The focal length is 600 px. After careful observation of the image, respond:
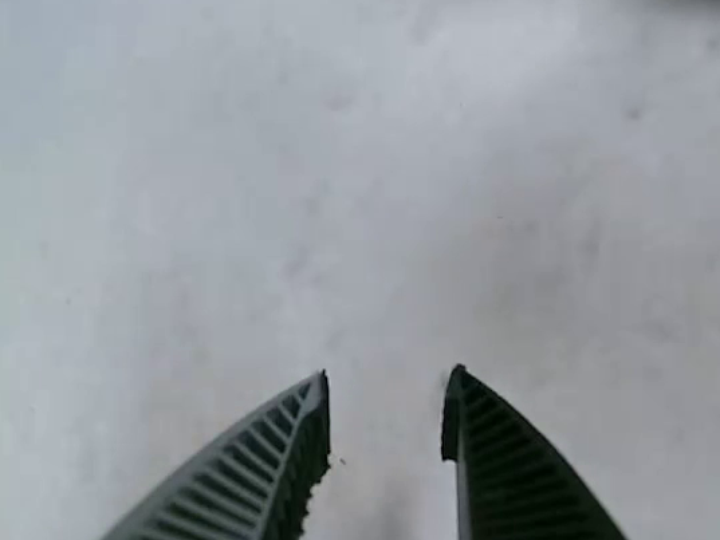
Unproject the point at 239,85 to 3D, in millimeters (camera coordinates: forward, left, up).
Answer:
(229, 45, 69)

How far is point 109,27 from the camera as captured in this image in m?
0.270

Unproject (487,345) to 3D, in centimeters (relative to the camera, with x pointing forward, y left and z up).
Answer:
(16.2, -3.4, -2.0)

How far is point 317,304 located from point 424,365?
0.127ft

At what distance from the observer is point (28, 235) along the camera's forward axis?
23.8cm

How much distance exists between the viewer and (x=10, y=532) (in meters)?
0.191

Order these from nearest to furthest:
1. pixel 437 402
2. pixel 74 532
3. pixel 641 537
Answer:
pixel 641 537, pixel 437 402, pixel 74 532

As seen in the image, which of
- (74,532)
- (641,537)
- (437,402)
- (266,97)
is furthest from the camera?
(266,97)

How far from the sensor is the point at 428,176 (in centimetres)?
18.7

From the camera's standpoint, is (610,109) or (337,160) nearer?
(610,109)

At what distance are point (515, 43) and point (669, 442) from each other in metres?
0.127

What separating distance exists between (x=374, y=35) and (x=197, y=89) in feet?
0.236

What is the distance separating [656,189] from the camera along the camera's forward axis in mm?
162

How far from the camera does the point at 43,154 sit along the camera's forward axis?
9.95 inches

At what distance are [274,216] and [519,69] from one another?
0.091 meters

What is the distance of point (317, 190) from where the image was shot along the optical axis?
0.652 feet

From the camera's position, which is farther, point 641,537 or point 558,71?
point 558,71

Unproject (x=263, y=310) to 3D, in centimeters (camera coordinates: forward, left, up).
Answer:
(18.9, 3.0, -1.3)

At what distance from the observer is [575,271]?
161 millimetres

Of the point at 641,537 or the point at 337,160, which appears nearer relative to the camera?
the point at 641,537

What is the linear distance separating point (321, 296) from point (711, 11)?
141 mm

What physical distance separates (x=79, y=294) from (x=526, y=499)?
7.08 inches

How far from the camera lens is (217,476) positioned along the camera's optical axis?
0.095 m
